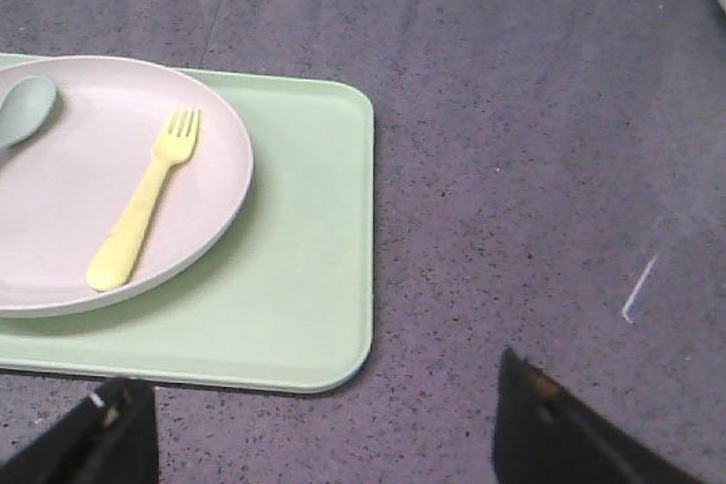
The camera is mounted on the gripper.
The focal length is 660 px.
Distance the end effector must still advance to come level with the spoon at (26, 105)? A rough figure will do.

35 cm.

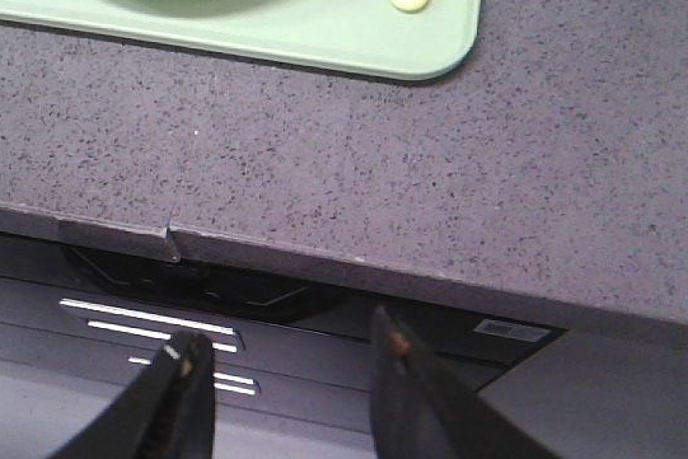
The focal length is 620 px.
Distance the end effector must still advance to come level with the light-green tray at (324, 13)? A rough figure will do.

28 cm.

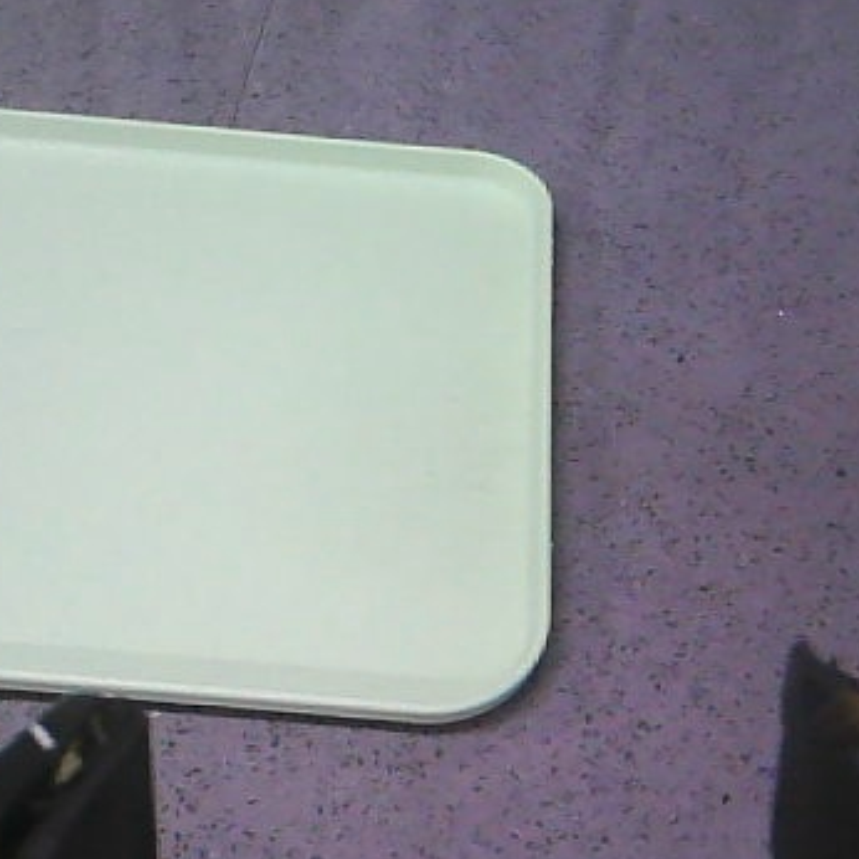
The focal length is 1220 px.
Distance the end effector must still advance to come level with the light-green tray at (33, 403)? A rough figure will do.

28 cm.

